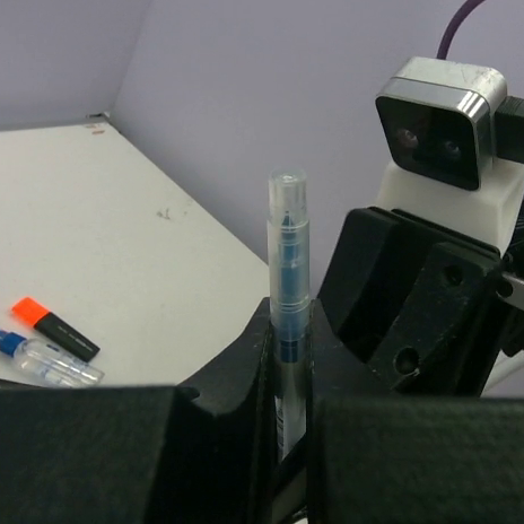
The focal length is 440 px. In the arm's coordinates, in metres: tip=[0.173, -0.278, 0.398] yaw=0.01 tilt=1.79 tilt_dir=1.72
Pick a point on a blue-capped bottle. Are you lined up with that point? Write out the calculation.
Blue-capped bottle: pixel (37, 358)
Spot straight below the gripper: below the image
Offset right in the image: about -0.119 m
Offset up in the image: about 0.217 m
Image right, in the arm's axes = (cos(yaw), sin(yaw)) = (cos(0.01), sin(0.01)) = (1.000, 0.010)
Image up, in the arm's axes = (-sin(yaw), cos(yaw)) = (-0.010, 1.000)
Move = offset right * image right + offset up * image up = -0.119 * (1.000, 0.010) + 0.217 * (-0.010, 1.000) = (-0.121, 0.216) m
Target = tip + move = (0.173, -0.278) + (-0.121, 0.216) = (0.052, -0.062) m
Length of the move = sqrt((-0.121)^2 + 0.216^2) = 0.248 m
Lined up (within 0.02 m)? 0.248 >= 0.02, so no
